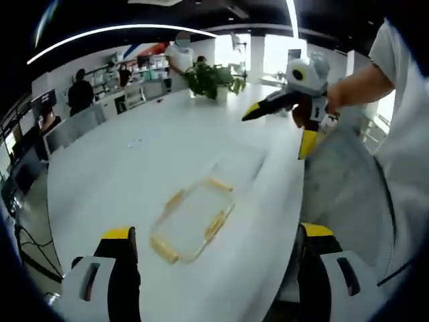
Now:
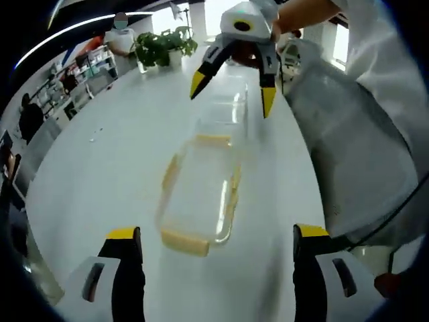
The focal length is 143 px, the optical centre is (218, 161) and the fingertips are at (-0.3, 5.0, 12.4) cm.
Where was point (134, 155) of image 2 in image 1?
[156, 174]
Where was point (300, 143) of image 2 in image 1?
[296, 206]
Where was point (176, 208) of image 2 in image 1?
[168, 228]
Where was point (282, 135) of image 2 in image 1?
[282, 196]
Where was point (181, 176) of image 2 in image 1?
[181, 207]
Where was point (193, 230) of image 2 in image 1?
[173, 245]
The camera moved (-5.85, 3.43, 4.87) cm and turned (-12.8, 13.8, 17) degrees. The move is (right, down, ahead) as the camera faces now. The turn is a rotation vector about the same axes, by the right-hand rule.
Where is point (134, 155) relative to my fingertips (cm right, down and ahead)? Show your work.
Same point in image 1: (156, 174)
Lens distortion: too large to triangulate
Depth ~ 26.3 cm
Right of the camera ~ -17.6 cm
Down from the camera ~ -1.1 cm
From the fingertips = (right, down, depth) - fingertips = (-17.6, -1.1, 26.3) - (-0.3, 5.0, 12.4) = (-17.3, -6.1, 13.9) cm
Is that point where the fingertips would close? no
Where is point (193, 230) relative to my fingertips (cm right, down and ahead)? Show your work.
Same point in image 1: (173, 245)
Lens distortion: large, but it has little effect on this depth
Without the rotation = (173, 245) rotated by (12.8, -13.8, -17) degrees = (162, 225)
Shift in x = 162 - 193 = -31 px
Pixels from centre = 162 - 218 = -56 px
Depth = (focal length * move right - pixels from centre * move ahead) / shift = (143 * (-5.85) - (-56) * 4.87) / (-31) = (-836.55 - (-272.72)) / (-31) = -563.83 / (-31) = 18.2 cm
Right of the camera ~ -3.4 cm
Down from the camera ~ 9.7 cm
From the fingertips = (right, down, depth) - fingertips = (-3.4, 9.7, 18.2) - (-0.3, 5.0, 12.4) = (-3.1, 4.7, 5.8) cm
Is that point where the fingertips would close? no
